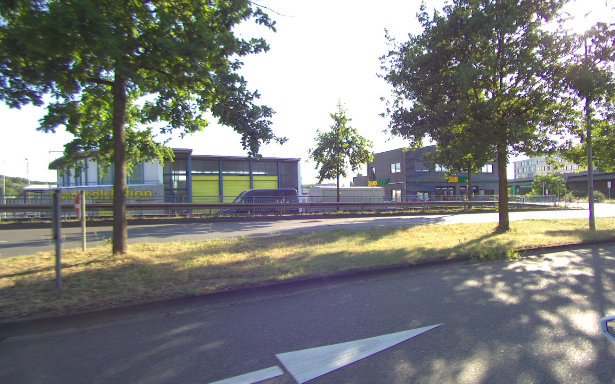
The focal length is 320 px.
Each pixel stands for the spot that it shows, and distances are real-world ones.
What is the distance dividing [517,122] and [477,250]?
603cm

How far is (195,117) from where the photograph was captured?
7729mm

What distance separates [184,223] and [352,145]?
11.6 meters

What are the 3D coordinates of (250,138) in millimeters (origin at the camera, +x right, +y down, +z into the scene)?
(-1176, -1057, 6210)

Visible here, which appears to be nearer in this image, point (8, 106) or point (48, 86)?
point (48, 86)

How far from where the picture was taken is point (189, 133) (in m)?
8.22

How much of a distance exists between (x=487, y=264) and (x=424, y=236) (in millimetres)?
3193

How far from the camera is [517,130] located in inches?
364

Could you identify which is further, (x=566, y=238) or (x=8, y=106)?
(x=566, y=238)

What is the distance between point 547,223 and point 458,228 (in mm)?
5345

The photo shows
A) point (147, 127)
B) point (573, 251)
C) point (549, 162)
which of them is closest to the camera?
point (573, 251)

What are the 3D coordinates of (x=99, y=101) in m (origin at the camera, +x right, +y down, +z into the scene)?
(-4.40, -1.87, 6.58)

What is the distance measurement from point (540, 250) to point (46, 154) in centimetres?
3656

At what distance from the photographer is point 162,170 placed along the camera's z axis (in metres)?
29.6

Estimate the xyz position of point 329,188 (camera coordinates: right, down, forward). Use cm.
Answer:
(155, -44, 2455)

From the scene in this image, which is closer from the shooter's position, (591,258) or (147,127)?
(591,258)

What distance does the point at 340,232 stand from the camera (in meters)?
10.3

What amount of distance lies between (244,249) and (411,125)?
6637mm

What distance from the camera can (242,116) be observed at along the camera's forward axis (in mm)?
6361

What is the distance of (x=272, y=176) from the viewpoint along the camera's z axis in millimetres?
34009

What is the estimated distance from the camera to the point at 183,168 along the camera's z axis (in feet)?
97.7

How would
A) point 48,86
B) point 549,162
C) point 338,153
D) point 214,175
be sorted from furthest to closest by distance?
1. point 214,175
2. point 338,153
3. point 549,162
4. point 48,86

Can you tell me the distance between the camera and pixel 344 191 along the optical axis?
82.5ft
